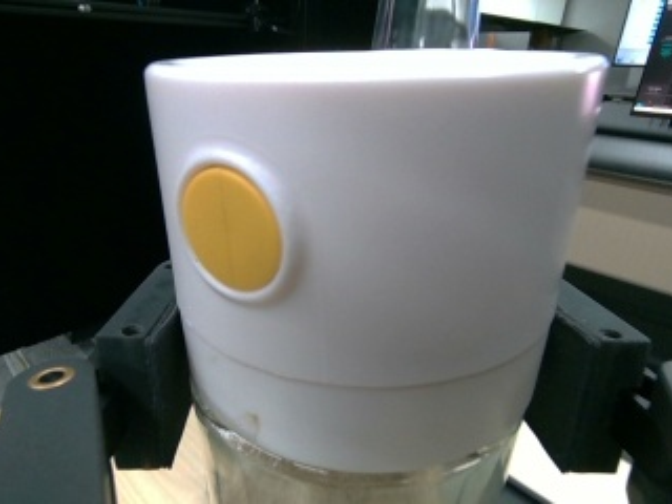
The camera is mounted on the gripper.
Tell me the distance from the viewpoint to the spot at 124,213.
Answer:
132.2cm
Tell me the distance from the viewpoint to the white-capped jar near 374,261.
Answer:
5.4cm
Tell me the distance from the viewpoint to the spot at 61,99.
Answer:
109.4cm
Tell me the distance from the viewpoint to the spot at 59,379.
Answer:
6.6cm
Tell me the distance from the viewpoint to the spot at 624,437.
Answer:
7.8cm
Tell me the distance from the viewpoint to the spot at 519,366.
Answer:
7.1cm
